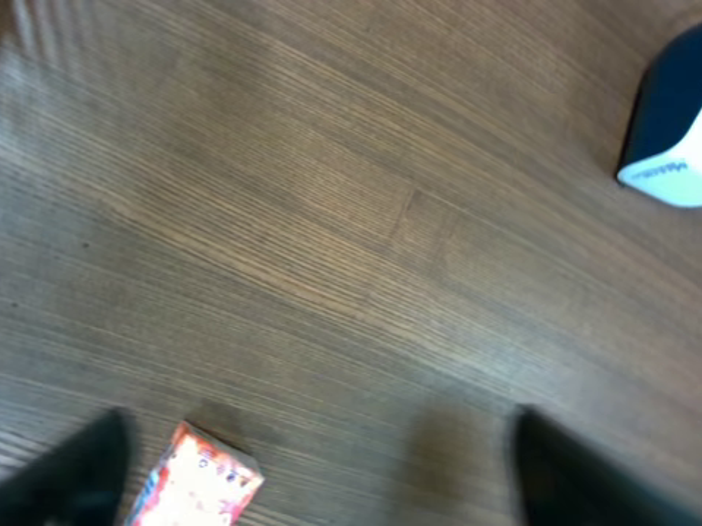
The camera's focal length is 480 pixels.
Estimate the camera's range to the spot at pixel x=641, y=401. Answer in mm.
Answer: 395mm
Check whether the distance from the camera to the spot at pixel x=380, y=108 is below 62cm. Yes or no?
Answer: Yes
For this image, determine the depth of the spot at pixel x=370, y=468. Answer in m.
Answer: 0.309m
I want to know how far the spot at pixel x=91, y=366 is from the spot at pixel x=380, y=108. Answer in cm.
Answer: 22.9cm
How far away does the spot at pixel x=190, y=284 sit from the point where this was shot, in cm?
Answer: 26.5cm
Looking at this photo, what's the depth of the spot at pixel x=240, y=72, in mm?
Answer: 272mm
